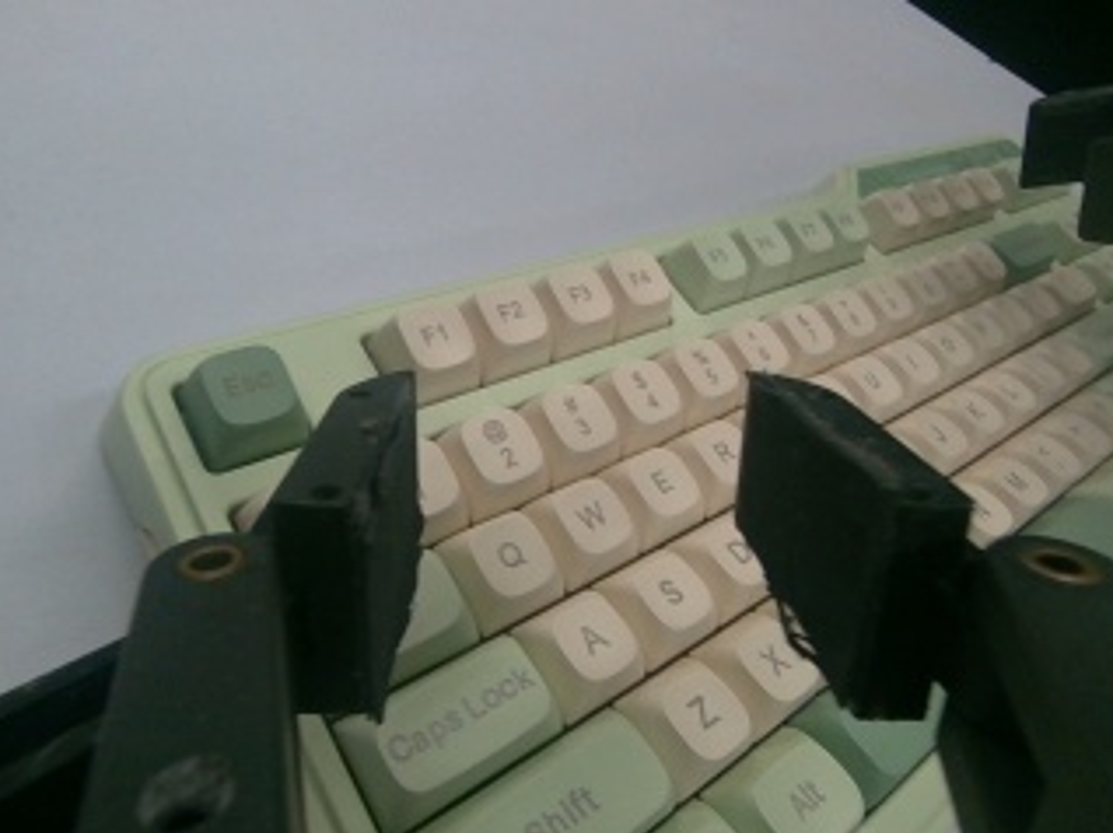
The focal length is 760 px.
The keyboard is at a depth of 12 centimeters.
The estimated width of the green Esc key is 2 centimeters.
